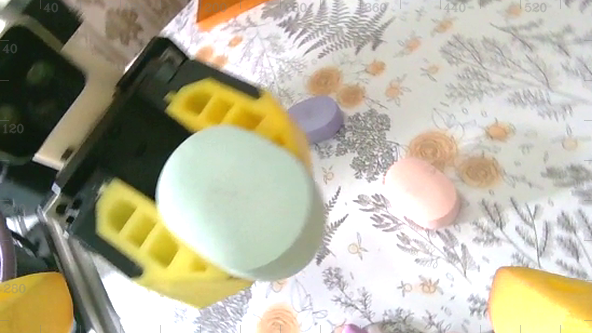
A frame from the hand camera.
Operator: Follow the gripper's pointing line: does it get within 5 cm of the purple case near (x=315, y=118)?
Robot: No
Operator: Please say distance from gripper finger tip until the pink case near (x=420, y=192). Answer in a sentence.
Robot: The pink case near (x=420, y=192) is 24.5 cm away.
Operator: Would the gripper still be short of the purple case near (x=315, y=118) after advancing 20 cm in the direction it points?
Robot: Yes
